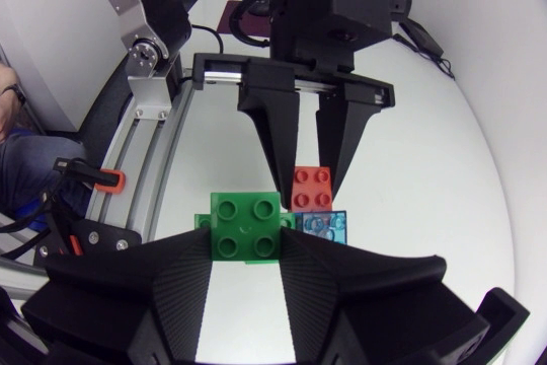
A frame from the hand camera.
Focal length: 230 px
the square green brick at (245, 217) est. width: 3.1 cm
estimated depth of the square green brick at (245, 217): 10.2 cm
